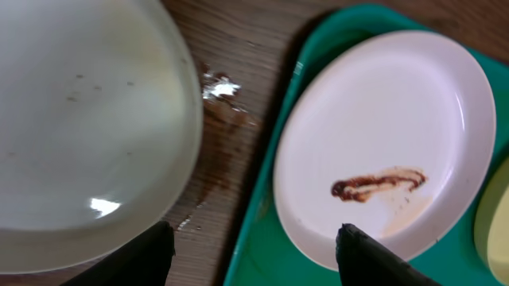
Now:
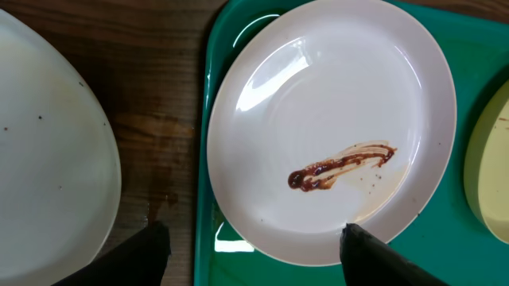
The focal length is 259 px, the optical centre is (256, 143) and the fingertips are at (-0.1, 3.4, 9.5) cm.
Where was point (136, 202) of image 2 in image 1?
[191, 182]
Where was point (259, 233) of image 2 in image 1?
[300, 232]
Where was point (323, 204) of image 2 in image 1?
[355, 215]
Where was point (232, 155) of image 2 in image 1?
[292, 155]
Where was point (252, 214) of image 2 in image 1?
[294, 213]
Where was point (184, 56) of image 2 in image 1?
[271, 54]
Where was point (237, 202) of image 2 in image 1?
[286, 199]
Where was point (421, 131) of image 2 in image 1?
[453, 166]
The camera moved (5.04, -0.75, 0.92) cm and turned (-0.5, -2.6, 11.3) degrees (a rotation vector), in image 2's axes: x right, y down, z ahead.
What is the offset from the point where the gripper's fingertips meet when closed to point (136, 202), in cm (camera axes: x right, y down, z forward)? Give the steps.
Match in image 1: (191, 182)
Lens distortion: small
Without the rotation = (191, 182) rotated by (0.5, 2.6, -11.3) degrees = (212, 190)
Shift in x = 212 - 136 = 76 px
Pixels from centre = 212 - 256 = -44 px
Depth = (focal length × move right - pixels from centre × move ahead) / shift = (259 × 5.04 - (-44) × 0.92) / 76 = (1305.36 - (-40.48)) / 76 = 1345.84 / 76 = 17.7 cm
Right of the camera = (x - centre x) × depth / focal length = (136 - 256) × 17.7 / 259 = -8.2 cm
Down from the camera = (y - centre y) × depth / focal length = (202 - 143) × 17.7 / 259 = 4.0 cm
Offset = (right, down, depth) - fingertips = (-8.2, 4.0, 17.7) - (-0.1, 3.4, 9.5) = (-8.1, 0.6, 8.2) cm
Is that point where the fingertips would close? no
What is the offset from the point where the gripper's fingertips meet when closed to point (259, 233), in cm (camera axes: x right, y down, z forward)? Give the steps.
Match in image 1: (300, 232)
Lens distortion: small
Without the rotation = (300, 232) rotated by (0.5, 2.6, -11.3) degrees = (329, 219)
Shift in x = 329 - 259 = 70 px
Pixels from centre = 329 - 256 = 73 px
Depth = (focal length × move right - pixels from centre × move ahead) / shift = (259 × 5.04 - 73 × 0.92) / 70 = (1305.36 - 67.16) / 70 = 1238.2 / 70 = 17.7 cm
Right of the camera = (x - centre x) × depth / focal length = (259 - 256) × 17.7 / 259 = 0.2 cm
Down from the camera = (y - centre y) × depth / focal length = (233 - 143) × 17.7 / 259 = 6.2 cm
Offset = (right, down, depth) - fingertips = (0.2, 6.2, 17.7) - (-0.1, 3.4, 9.5) = (0.3, 2.8, 8.2) cm
Is that point where the fingertips would close? no
